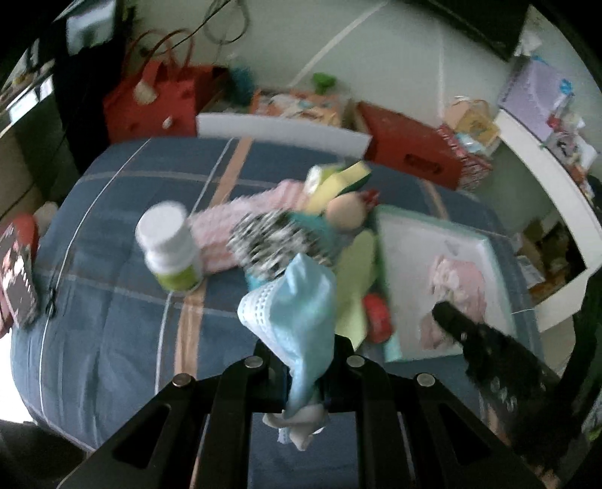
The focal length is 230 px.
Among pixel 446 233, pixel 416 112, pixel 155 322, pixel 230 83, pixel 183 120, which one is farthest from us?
pixel 416 112

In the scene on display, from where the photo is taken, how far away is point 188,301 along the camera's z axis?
24.2 cm

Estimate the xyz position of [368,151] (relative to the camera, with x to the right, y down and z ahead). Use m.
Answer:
(0.191, -0.298, 0.574)

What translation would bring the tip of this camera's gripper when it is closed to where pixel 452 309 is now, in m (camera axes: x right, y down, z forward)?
(0.114, 0.003, 0.013)

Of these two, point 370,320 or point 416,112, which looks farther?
point 416,112

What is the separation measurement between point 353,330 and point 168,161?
1.374 ft

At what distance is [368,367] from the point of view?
7.4cm

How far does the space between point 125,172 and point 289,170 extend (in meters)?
0.319

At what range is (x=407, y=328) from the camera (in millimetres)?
270

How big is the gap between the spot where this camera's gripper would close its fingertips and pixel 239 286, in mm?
153

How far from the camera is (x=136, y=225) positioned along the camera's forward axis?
0.271m

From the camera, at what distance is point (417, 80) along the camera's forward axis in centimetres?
54.2

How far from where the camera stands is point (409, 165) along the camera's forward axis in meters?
0.565

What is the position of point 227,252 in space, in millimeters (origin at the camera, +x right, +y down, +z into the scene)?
(-88, -7, 270)

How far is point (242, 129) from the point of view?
44.9 cm

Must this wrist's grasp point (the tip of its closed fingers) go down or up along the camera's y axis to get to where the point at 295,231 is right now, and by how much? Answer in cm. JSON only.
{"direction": "up", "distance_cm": 5.4}

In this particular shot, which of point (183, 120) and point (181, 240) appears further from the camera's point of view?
point (183, 120)

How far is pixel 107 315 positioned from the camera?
20.4 centimetres

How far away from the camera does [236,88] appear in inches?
21.57

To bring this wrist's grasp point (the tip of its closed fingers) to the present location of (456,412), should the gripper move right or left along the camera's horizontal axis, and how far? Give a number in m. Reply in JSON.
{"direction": "right", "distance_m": 0.047}

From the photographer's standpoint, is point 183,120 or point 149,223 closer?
point 149,223

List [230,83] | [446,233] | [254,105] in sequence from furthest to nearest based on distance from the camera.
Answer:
1. [230,83]
2. [254,105]
3. [446,233]

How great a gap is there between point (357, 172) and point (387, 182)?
6.61 inches

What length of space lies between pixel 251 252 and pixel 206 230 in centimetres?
14.6

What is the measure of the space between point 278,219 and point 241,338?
136 millimetres

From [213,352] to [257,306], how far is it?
18.0 cm

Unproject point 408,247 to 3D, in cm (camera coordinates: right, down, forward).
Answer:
(17.5, -1.8, 34.4)
